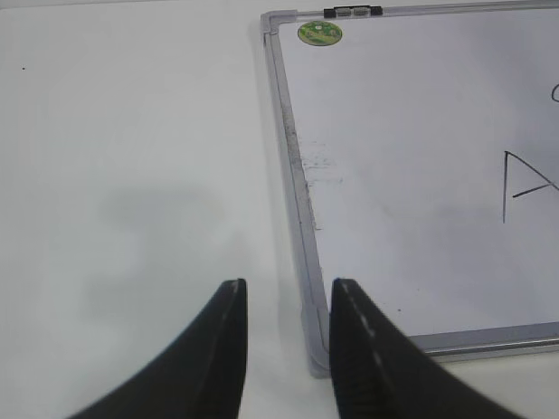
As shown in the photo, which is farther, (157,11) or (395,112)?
(157,11)

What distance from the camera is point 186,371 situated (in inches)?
2.99

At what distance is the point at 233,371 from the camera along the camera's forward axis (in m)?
0.10

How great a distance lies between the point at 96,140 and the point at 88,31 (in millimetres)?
200

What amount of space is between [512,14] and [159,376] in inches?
25.34

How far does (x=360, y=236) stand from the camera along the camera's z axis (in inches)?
14.28

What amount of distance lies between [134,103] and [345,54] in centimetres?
24.4

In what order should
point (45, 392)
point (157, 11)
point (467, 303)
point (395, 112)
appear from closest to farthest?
point (45, 392) < point (467, 303) < point (395, 112) < point (157, 11)

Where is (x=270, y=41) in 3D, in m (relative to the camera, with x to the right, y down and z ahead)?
(-0.011, -0.201, 0.527)

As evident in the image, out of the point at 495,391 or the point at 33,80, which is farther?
the point at 33,80

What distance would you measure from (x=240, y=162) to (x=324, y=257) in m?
0.13

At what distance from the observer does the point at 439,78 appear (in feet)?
1.59

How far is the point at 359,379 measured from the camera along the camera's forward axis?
0.09 meters

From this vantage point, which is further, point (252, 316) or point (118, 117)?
point (118, 117)

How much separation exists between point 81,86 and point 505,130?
1.461 feet

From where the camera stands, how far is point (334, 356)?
0.11m

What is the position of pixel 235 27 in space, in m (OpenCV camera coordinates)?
(-0.056, -0.231, 0.559)

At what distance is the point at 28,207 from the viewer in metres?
0.39

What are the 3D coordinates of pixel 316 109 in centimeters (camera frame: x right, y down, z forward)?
(3.8, -10.3, 45.5)

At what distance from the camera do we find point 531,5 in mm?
577

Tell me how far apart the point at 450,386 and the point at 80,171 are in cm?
40.9

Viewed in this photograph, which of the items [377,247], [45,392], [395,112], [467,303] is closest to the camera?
[45,392]

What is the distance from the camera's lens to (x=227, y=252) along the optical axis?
1.189ft
